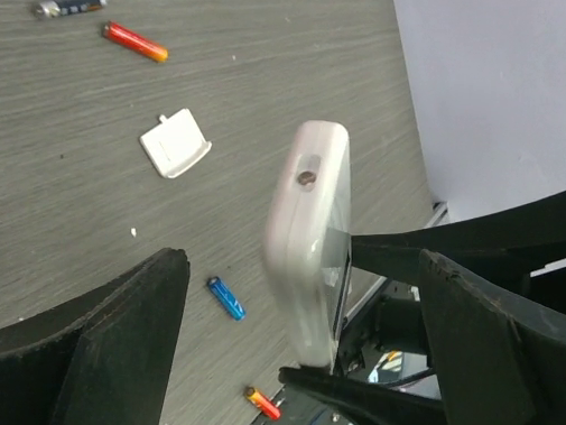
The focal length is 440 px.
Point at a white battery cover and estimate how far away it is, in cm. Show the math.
Position in the image: (175, 144)
Endpoints: (160, 120), (190, 168)
Apparent size = sqrt((190 - 160)^2 + (168 - 120)^2) = 57 px
Actual size ≈ 4.0 cm
Depth = focal length * actual size / apparent size = 440 * 4.0 / 57 = 30.9 cm
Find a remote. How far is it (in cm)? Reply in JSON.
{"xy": [312, 227], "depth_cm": 11.5}
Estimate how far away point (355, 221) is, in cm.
52.4
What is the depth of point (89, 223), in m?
0.264
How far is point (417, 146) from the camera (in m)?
0.694
